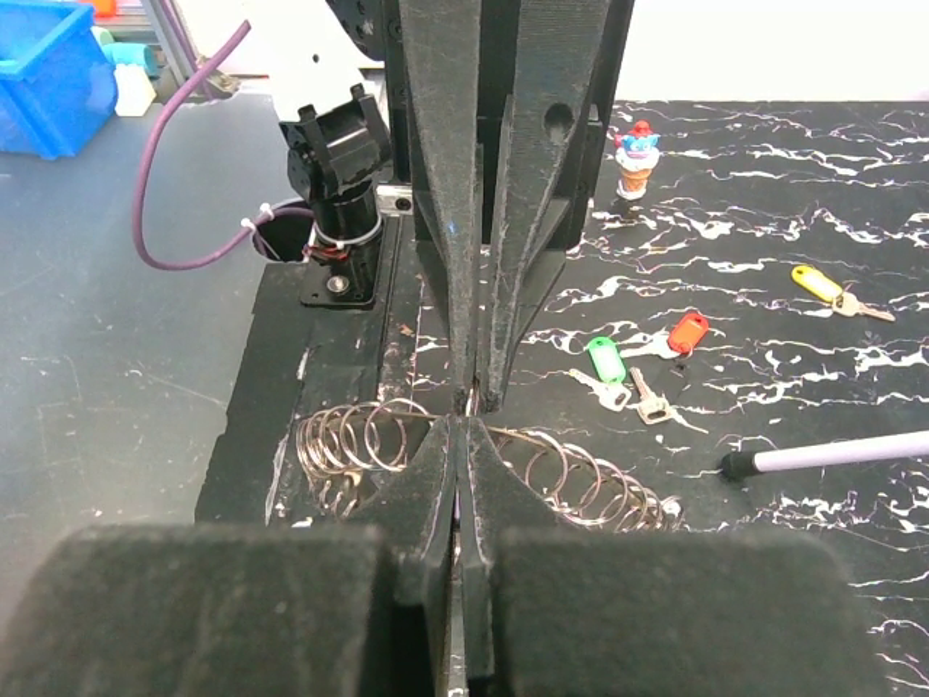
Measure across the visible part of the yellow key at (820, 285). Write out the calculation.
True span ≈ 4.6 cm
Opposite edges: (794, 268), (837, 297)
Span in the image = √((837 - 794)² + (297 - 268)²) = 52 px
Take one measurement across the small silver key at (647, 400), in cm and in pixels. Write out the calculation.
True span ≈ 4.3 cm
Opposite edges: (631, 377), (662, 421)
Span in the image = √((662 - 631)² + (421 - 377)²) = 54 px
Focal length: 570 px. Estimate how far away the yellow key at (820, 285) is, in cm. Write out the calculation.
Depth = focal length × true span / span in the image = 570 × 4.6 / 52 = 50.4 cm
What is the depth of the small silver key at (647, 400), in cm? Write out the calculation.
Depth = focal length × true span / span in the image = 570 × 4.3 / 54 = 45.4 cm
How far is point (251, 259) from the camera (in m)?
0.565
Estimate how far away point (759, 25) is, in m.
0.679
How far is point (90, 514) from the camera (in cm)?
41.6
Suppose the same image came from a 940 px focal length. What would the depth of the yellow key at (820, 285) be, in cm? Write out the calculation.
Depth = focal length × true span / span in the image = 940 × 4.6 / 52 = 83.2 cm
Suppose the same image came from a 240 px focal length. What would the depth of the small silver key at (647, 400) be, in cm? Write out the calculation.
Depth = focal length × true span / span in the image = 240 × 4.3 / 54 = 19.1 cm
